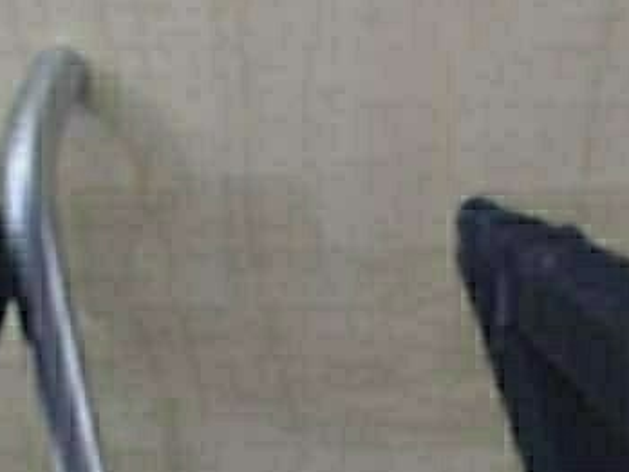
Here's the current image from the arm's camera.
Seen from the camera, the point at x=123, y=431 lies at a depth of 20 cm.
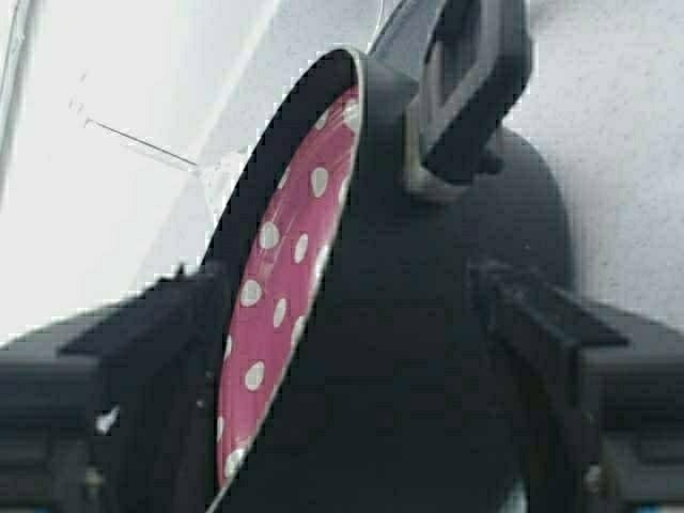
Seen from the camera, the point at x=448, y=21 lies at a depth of 21 cm.
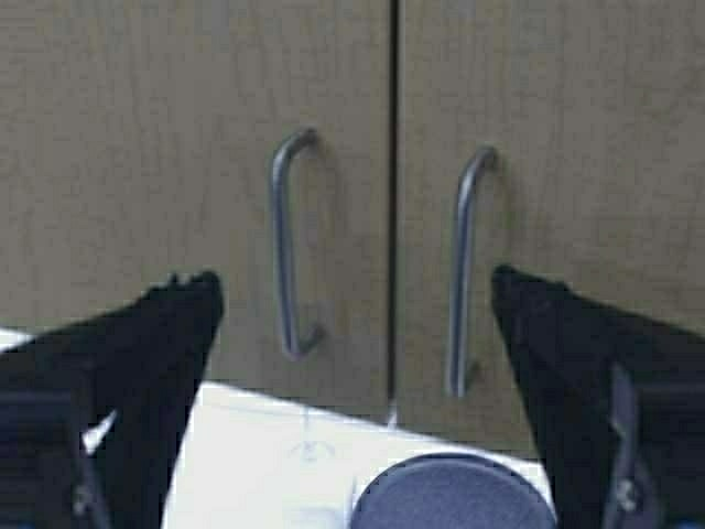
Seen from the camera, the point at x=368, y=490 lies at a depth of 67 cm.
